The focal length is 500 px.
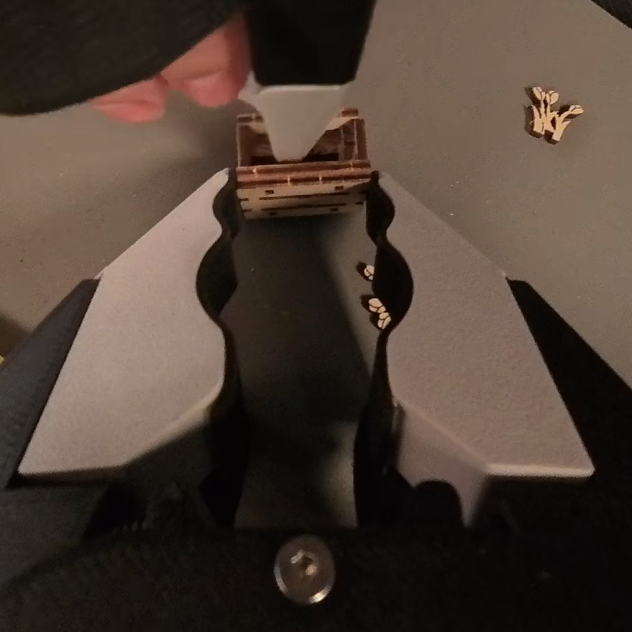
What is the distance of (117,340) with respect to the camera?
3.25 inches

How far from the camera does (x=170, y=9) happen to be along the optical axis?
47 millimetres

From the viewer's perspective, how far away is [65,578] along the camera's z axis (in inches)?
2.15

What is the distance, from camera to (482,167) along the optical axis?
0.539 feet

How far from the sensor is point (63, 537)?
0.061m

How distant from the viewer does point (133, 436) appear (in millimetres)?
70

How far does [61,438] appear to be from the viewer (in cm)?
7.0

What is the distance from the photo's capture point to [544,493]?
66mm

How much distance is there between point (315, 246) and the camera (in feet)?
0.495

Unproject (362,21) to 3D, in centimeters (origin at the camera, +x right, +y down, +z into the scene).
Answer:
(0.5, -3.3, 5.0)
